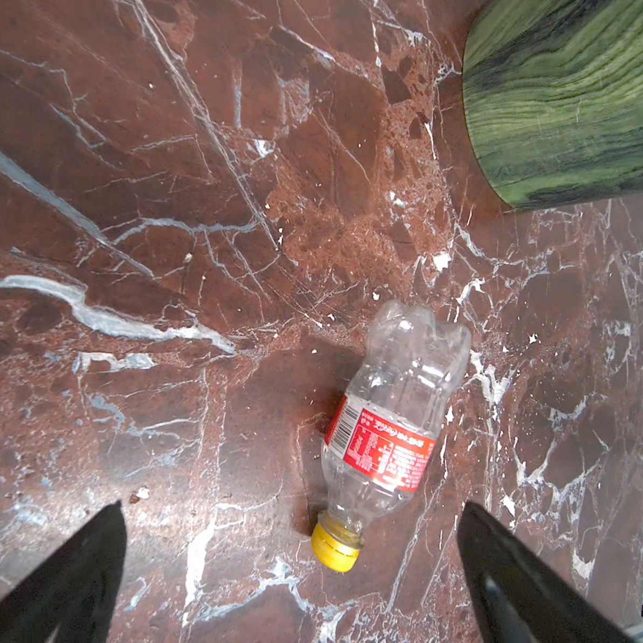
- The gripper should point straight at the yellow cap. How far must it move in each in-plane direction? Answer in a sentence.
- To face the yellow cap head-on, the hand should translate 0.030 metres right and 0.129 metres down.
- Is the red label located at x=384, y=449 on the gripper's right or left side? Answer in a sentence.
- Relative to my fingers, the red label located at x=384, y=449 is on my right.
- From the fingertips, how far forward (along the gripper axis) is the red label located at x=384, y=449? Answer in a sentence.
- Depth-wise, along the approach, the red label located at x=384, y=449 lies in front of the fingers by 0.089 metres.
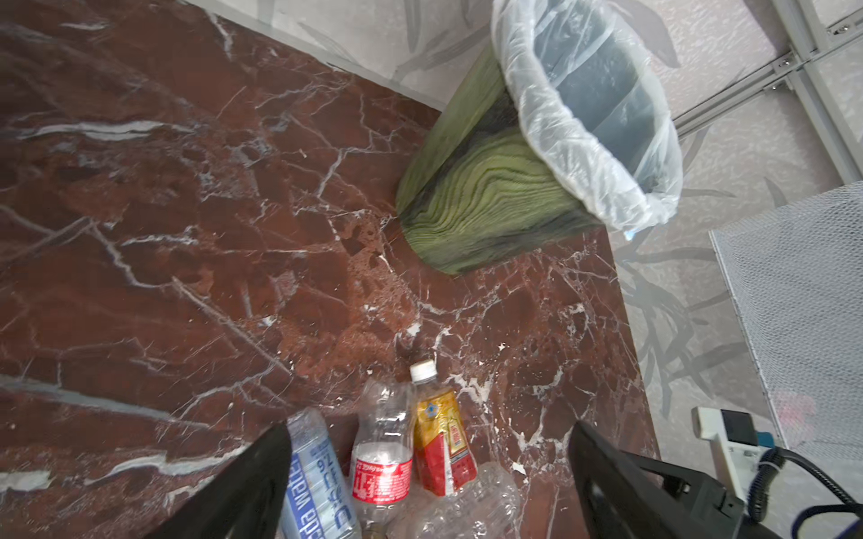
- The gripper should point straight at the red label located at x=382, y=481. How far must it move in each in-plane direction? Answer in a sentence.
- To face the red label located at x=382, y=481 head-on, the hand should translate 0.042 metres left and 0.205 metres down.
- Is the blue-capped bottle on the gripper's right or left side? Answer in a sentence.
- Relative to my fingers, the blue-capped bottle is on my left.
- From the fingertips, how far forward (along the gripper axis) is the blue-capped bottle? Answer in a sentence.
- Depth-wise, along the approach, the blue-capped bottle lies in front of the fingers by 0.078 metres.
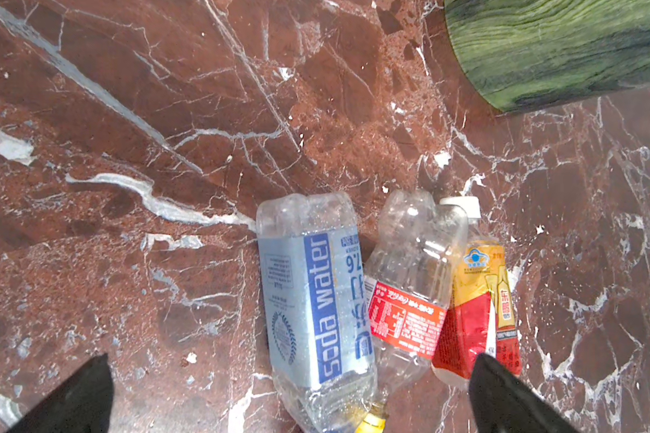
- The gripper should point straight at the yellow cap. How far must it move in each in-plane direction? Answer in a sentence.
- To face the yellow cap head-on, the hand should translate 0.055 metres right and 0.164 metres down.
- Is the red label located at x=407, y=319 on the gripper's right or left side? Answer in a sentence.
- Relative to my fingers, the red label located at x=407, y=319 is on my right.
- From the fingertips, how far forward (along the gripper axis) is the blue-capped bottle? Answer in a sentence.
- Depth-wise, along the approach, the blue-capped bottle lies in front of the fingers by 0.081 metres.
